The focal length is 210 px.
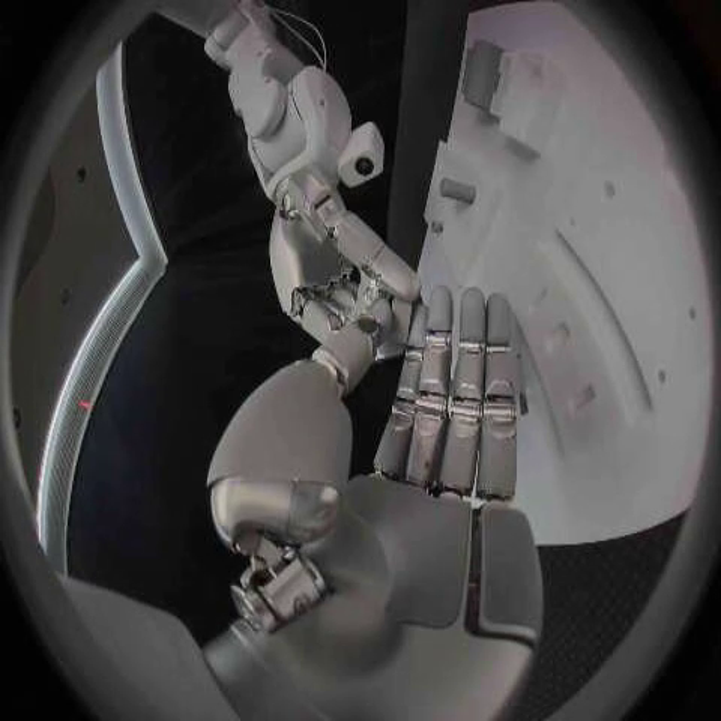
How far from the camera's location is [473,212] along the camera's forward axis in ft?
0.562

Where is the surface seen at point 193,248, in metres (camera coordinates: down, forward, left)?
(-0.651, 1.088, 1.231)

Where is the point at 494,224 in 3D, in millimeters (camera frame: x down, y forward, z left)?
(-104, 154, -125)

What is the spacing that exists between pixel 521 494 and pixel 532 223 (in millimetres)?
178

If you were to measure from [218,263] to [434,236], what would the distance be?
1.361m

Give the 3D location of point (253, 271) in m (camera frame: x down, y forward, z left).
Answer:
(-0.412, 1.032, 0.632)

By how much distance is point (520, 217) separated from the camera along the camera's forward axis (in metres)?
0.121

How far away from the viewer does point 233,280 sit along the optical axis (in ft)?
3.295

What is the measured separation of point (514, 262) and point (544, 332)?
58 mm

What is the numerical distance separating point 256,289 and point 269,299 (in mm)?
123

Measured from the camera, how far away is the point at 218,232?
1.036 meters

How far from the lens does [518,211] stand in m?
0.122

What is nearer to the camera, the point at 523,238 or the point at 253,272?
the point at 523,238

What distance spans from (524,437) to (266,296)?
1.062 metres

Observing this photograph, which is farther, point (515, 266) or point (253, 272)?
point (253, 272)

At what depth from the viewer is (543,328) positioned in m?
0.111

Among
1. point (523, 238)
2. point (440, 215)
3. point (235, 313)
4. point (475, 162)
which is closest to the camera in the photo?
point (523, 238)

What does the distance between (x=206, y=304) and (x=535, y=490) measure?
1326mm

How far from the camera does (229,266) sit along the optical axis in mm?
1061

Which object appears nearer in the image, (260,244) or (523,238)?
(523,238)

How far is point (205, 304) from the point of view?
91.6cm

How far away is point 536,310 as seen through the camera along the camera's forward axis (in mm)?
116

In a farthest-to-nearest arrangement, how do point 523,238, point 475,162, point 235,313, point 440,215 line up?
point 235,313, point 440,215, point 475,162, point 523,238
